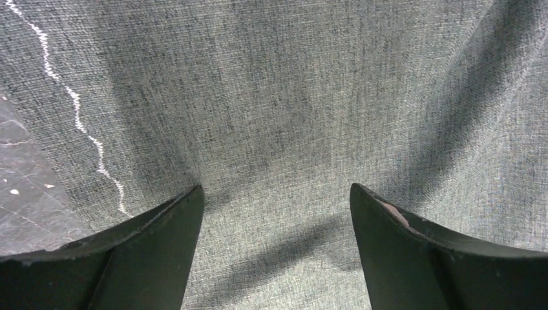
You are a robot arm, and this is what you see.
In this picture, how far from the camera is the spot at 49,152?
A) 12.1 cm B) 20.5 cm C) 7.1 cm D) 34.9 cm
A) 12.1 cm
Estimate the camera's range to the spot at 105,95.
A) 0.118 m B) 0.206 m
A) 0.118 m
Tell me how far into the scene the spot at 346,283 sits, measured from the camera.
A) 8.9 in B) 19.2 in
A) 8.9 in
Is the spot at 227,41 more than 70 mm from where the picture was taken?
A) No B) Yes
B) Yes
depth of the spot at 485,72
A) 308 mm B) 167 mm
B) 167 mm
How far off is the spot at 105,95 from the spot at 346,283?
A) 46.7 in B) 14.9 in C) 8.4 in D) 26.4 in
C) 8.4 in
